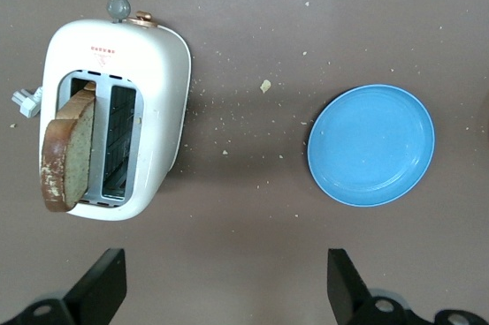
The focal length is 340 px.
### Swinging the camera left or right would put the toaster closer to the centre of view. Which is it?
left

### Is the blue plate at (x=371, y=144) closer to the image's left edge than to its right edge?
no

### If the toaster were pushed directly away from the centre of the photo, which way would it move in the image, right or left?
left

### Cropping away the half of the image with the blue plate at (x=371, y=144), which half would be kept, right or left?
left

